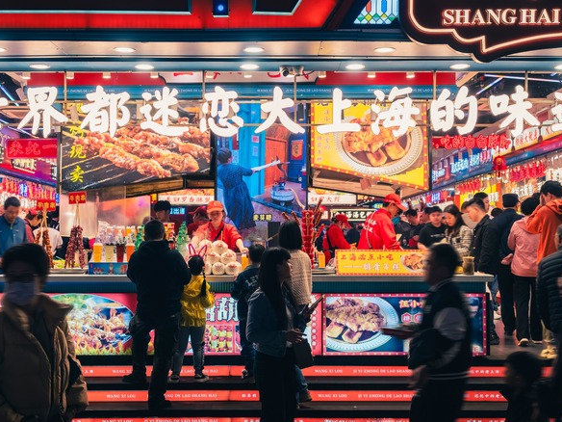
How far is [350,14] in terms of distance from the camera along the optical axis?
670 centimetres

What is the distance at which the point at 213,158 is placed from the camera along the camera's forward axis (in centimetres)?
1101

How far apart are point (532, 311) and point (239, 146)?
5.28m

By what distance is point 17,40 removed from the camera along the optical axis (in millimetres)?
6842

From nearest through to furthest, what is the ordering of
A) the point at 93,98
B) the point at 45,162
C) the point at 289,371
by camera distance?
the point at 289,371 < the point at 93,98 < the point at 45,162

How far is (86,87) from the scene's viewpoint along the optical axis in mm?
11188

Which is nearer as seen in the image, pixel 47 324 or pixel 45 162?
pixel 47 324

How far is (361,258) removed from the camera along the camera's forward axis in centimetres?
738

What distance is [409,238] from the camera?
1154 cm

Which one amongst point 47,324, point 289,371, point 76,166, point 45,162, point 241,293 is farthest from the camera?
point 45,162

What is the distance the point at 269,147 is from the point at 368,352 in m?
4.75

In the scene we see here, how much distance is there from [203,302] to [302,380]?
1231 millimetres

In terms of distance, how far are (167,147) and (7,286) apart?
27.5 feet

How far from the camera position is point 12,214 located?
24.2 ft

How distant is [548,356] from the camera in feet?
23.5

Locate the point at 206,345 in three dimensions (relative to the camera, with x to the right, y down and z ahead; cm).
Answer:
(-80, 144, 736)

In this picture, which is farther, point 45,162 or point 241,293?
point 45,162

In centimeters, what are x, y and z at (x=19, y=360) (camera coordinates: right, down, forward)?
(-102, 59, 266)

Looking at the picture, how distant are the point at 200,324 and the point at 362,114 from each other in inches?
208

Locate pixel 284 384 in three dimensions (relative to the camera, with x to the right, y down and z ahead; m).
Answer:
(0.02, 1.27, 5.02)

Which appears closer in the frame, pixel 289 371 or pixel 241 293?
pixel 289 371

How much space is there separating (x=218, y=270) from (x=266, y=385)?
102 inches

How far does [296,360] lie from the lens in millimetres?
4976
